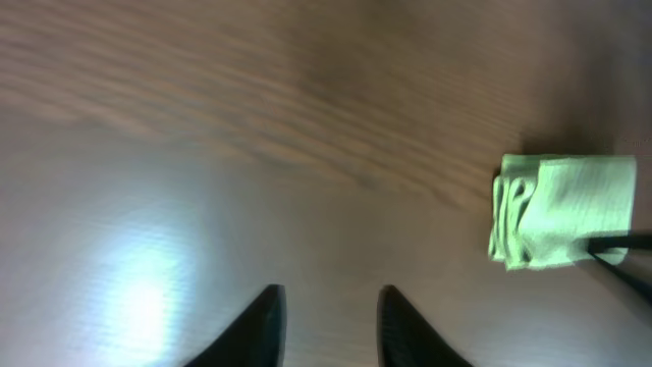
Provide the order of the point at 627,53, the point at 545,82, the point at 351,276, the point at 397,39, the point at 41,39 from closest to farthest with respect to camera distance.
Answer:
the point at 41,39
the point at 397,39
the point at 351,276
the point at 545,82
the point at 627,53

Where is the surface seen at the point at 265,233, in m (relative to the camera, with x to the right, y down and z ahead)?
(-0.055, 0.043, 0.286)

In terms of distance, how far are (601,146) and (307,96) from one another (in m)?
0.34

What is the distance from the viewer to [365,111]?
0.961 feet

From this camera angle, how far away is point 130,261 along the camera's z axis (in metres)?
0.26

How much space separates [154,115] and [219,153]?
0.181 feet

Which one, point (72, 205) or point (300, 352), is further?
point (300, 352)

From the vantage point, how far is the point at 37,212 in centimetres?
24.1

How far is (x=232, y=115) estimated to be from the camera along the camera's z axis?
266 millimetres

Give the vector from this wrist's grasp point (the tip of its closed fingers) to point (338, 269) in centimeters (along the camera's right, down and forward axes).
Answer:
(1.0, 4.6, 21.2)

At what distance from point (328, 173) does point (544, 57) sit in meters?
0.25

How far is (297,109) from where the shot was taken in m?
0.28

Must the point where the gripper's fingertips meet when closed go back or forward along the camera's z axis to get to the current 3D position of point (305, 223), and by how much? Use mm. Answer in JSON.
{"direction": "forward", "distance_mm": 198}

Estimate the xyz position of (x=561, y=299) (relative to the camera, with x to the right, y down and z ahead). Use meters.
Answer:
(0.273, 0.135, 0.384)

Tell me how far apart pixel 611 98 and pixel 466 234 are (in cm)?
22.8

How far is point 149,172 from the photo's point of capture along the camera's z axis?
256mm

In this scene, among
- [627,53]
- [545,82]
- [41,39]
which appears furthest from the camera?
[627,53]

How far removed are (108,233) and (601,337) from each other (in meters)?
0.56

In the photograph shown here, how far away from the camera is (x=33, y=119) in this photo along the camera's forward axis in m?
0.23

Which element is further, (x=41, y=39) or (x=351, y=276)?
(x=351, y=276)

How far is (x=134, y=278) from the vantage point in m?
0.26

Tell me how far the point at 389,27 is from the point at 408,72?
42 mm

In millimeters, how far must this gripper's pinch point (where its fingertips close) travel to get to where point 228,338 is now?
37

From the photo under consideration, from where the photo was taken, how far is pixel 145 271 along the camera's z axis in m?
0.27

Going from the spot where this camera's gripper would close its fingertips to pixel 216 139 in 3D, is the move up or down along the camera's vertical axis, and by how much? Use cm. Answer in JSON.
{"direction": "up", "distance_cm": 7.0}

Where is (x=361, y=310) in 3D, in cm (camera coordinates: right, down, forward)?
(3.1, 12.2, 31.9)

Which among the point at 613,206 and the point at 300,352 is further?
the point at 613,206
